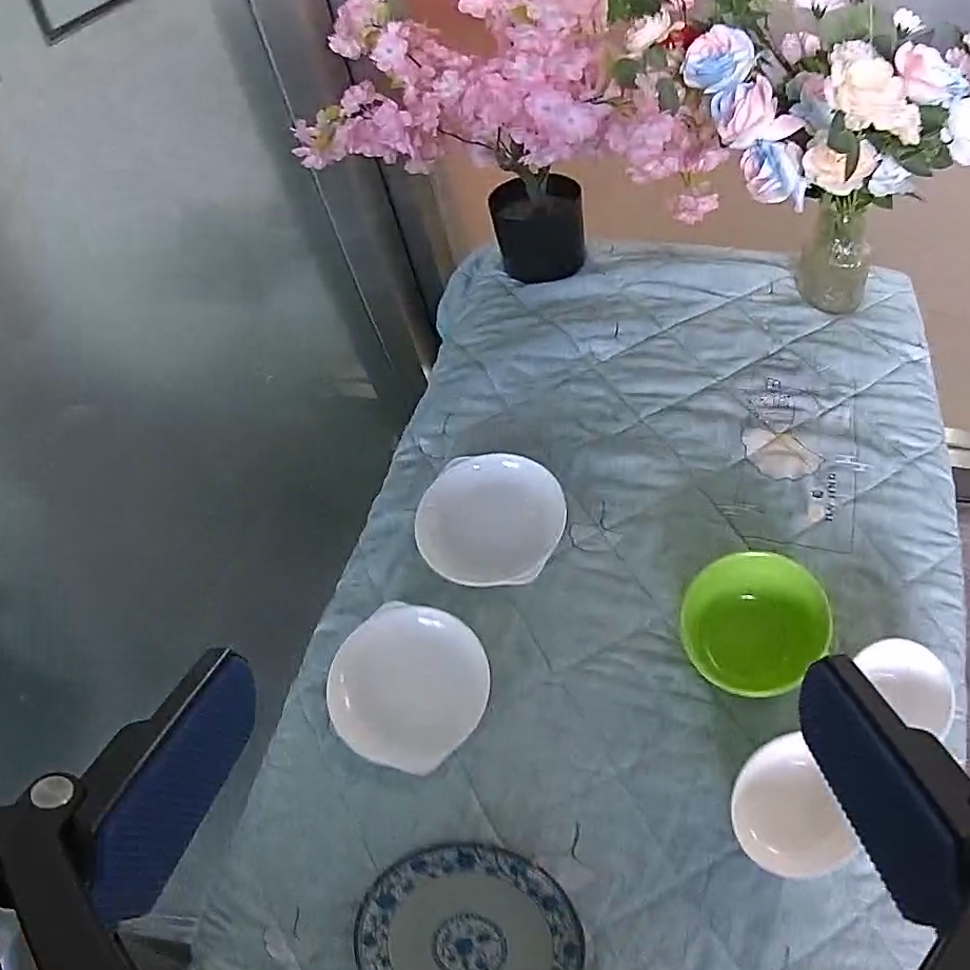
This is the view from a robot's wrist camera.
So to get the blue patterned plate @ column 469, row 943 to the light blue quilted cloth @ column 638, row 377, are we moving it closer to the camera or farther from the camera?
Farther.

Does the width of the white bowl @ column 493, row 520 exceed 40 centimetres?
No.

The blue patterned plate @ column 469, row 943 is the destination. Which way should the light blue quilted cloth @ column 638, row 377 be pushed: left or right?
Left.

In this photo, which way must the blue patterned plate @ column 469, row 943 travel vertically to reach the white bowl @ column 493, row 520: up or down?
Up.

Relative to where the white bowl @ column 493, row 520 is, is the blue patterned plate @ column 469, row 943 farther from the lens or closer to it?
Closer.

Pick the bright green bowl @ column 756, row 615 as your reference: is the blue patterned plate @ column 469, row 943 to the left or to the right in the frame?
Left.

